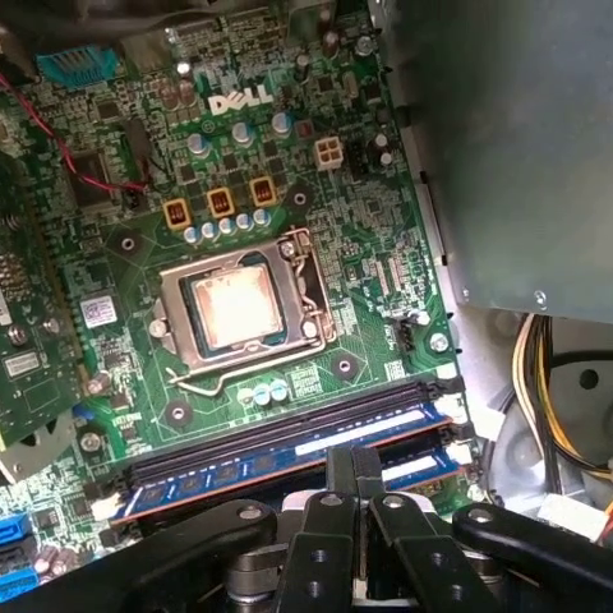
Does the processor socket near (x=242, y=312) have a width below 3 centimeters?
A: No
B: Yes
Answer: A
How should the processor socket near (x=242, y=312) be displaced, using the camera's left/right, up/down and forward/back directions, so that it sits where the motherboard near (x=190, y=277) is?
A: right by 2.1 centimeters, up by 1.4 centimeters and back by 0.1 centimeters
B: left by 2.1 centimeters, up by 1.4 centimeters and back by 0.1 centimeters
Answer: B
